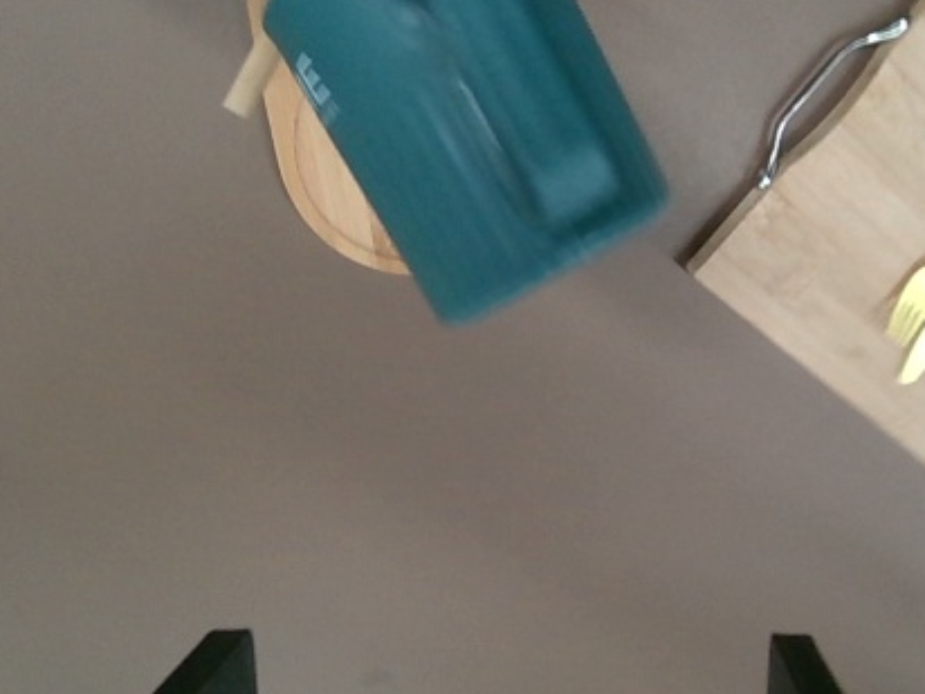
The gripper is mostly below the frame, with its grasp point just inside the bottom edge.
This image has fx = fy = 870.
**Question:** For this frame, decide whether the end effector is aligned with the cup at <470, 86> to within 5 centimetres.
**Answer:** no

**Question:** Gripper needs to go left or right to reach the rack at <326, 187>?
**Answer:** left

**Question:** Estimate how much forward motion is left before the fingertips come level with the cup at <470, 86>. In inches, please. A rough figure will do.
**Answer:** 2 inches

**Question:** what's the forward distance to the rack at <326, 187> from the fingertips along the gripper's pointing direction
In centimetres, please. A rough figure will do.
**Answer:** 30 centimetres

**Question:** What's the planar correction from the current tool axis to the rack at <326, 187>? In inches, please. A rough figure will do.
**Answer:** 5 inches left; 5 inches up

